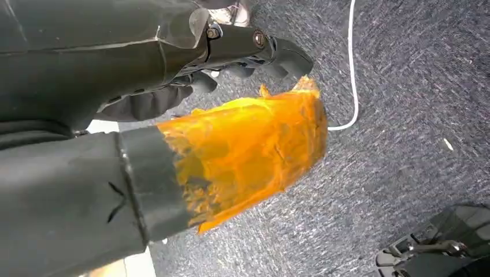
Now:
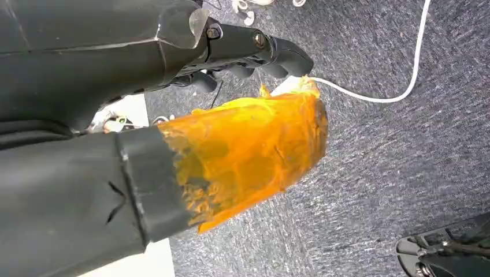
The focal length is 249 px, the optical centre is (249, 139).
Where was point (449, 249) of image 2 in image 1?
[416, 252]
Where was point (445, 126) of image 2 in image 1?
[390, 142]
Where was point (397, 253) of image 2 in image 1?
[378, 267]
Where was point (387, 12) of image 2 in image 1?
[326, 56]
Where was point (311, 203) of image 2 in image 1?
[294, 233]
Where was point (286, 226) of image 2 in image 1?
[275, 260]
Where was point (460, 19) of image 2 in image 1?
[380, 56]
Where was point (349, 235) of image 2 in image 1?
[333, 258]
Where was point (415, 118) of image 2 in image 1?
[365, 139]
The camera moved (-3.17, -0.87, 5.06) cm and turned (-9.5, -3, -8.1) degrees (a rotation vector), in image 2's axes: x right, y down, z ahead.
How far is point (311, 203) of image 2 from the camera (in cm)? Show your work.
Same point in image 1: (294, 233)
Lens distortion: small
With the camera's turn undone = (294, 233) rotated by (9.5, 3, 8.1) degrees = (295, 195)
Parallax in x = 295 - 311 = -16 px
Pixels from centre = 295 - 249 = 46 px
Depth = (focal length · move right - pixels from centre · move ahead) / parallax = (249 · (-3.17) - 46 · 5.06) / (-16) = (-789.33 - 232.76) / (-16) = -1022.09 / (-16) = 63.9 cm
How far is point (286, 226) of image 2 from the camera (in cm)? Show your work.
Same point in image 1: (275, 260)
Lens distortion: small
With the camera's turn undone = (275, 260) rotated by (9.5, 3, 8.1) degrees = (273, 216)
Parallax in x = 273 - 286 = -13 px
Pixels from centre = 273 - 249 = 24 px
Depth = (focal length · move right - pixels from centre · move ahead) / parallax = (249 · (-3.17) - 24 · 5.06) / (-13) = (-789.33 - 121.44) / (-13) = -910.77 / (-13) = 70.1 cm
